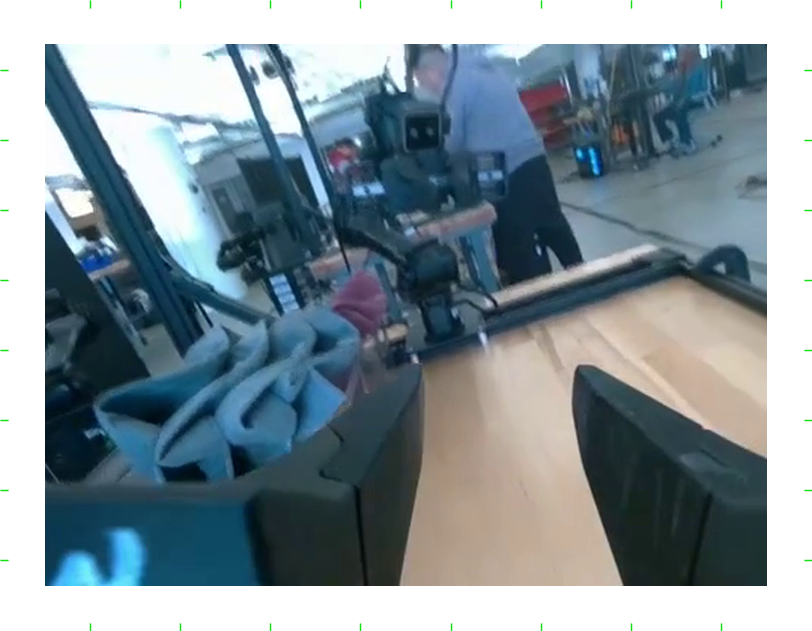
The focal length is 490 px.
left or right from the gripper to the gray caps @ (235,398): Left
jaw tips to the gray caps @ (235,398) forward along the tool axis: 23 cm
